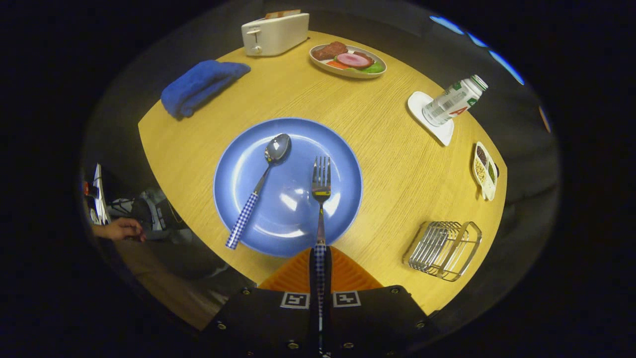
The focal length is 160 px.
Prompt: depth of the spot at (390,163)
Report lengths in inches. Digits only.
Response: 10.1

Prompt: Please verify whether the lens is less than 17 inches from the blue plate at (343,164). Reply YES or NO.
Response: YES

Prompt: Compute the depth of the spoon at (266,174) in camera coordinates. Report lengths in inches. Digits only.
Response: 8.5

Prompt: What is the distance between the camera and the fork at (321,184) in inches? Digits only.
Response: 7.8

Prompt: What is the depth value of the spot at (357,91) in inches? Digits only.
Response: 11.1

Prompt: How far from the camera would you say the spot at (340,134) is in inches? Digits only.
Response: 10.0

Prompt: Work out which of the spot at (415,117) and the spot at (287,245) is closer to the camera.
Response: spot at (287,245)

